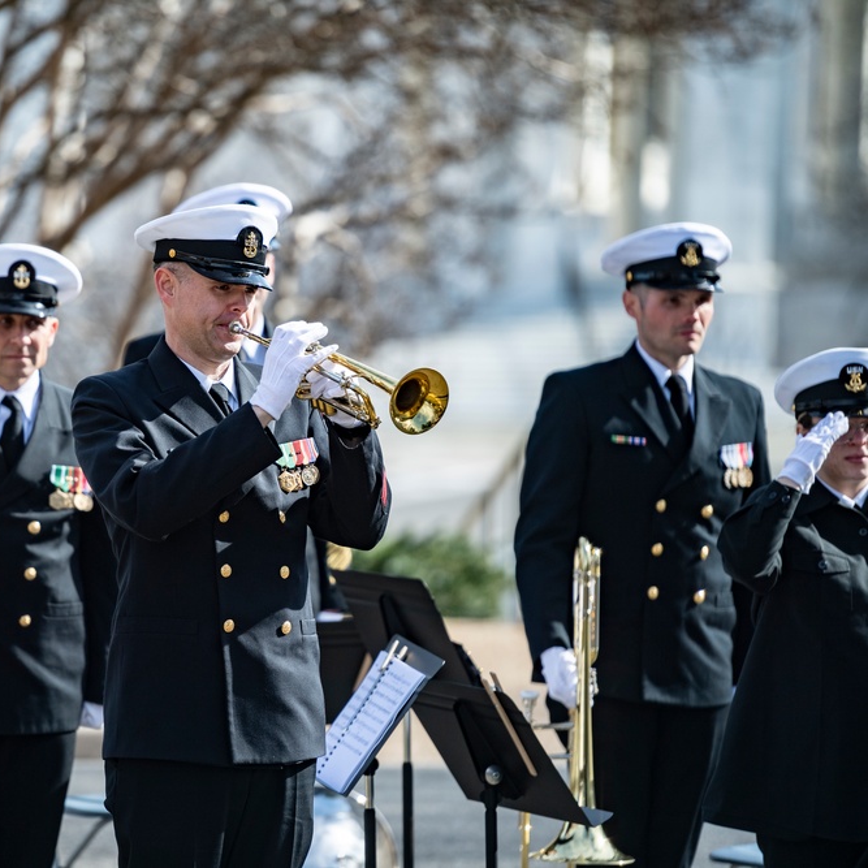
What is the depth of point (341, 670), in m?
11.883
